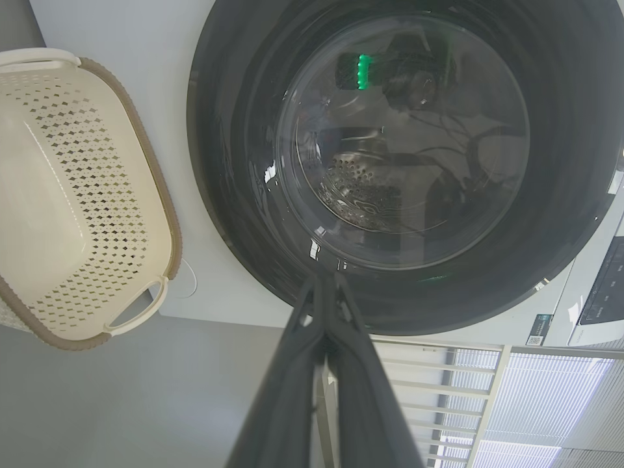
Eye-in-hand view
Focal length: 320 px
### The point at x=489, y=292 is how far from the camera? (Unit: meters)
0.372 m

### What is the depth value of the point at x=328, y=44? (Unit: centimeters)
32.3 cm

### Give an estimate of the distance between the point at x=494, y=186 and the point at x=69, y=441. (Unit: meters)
0.646 m

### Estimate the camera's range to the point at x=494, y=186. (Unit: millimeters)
340 mm

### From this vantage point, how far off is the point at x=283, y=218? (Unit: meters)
0.406 m

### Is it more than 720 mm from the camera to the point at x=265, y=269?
no

